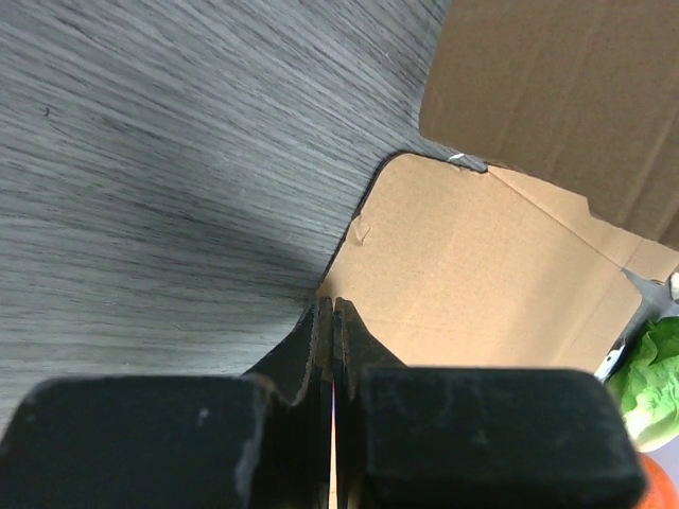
<question>what is distance of the spot at pixel (223, 178) to the camera</question>
<answer>11.0 centimeters</answer>
<question>Please report the distance between the lens and the spot at pixel (529, 290).</question>
<answer>25.7 centimeters</answer>
<question>How far is the spot at pixel (150, 74) to the spot at pixel (4, 194)?</question>
<answer>3.8 centimeters</answer>
<question>How far into the scene is the spot at pixel (150, 74), counting from the camera?</question>
<answer>8.9 centimeters</answer>
<question>How far does the camera sit from the spot at pixel (122, 360)?</question>
<answer>11.6 centimeters</answer>
<question>How far is the spot at pixel (525, 279) from me, looking through this camera?</question>
<answer>24.7 centimeters</answer>
<question>Let me know the depth of the spot at pixel (4, 194).</question>
<answer>8.4 centimeters</answer>
<question>How far would I have to move to get from the spot at pixel (223, 178) to the spot at pixel (122, 360) in a straight line?</question>
<answer>5.9 centimeters</answer>
